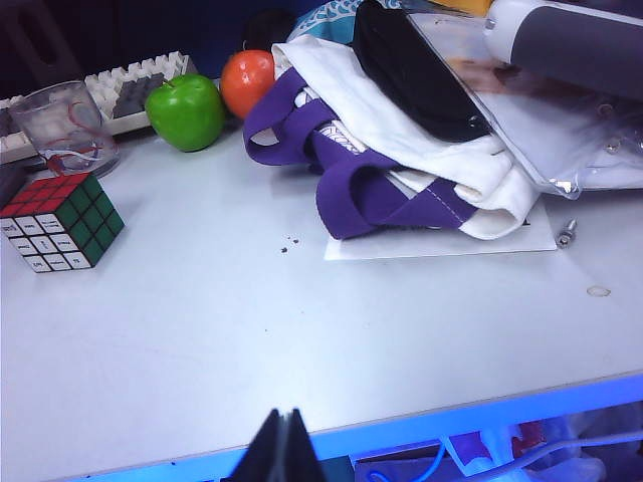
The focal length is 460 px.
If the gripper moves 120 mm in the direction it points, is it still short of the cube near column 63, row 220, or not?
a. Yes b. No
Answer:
a
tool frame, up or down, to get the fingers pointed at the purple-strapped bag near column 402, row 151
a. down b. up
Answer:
a
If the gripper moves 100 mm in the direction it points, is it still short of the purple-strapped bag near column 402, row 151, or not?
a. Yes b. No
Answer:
a
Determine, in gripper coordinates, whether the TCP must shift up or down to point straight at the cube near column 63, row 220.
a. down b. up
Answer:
a
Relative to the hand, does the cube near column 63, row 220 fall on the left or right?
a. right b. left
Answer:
b
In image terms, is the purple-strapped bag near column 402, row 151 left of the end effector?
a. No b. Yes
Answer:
a
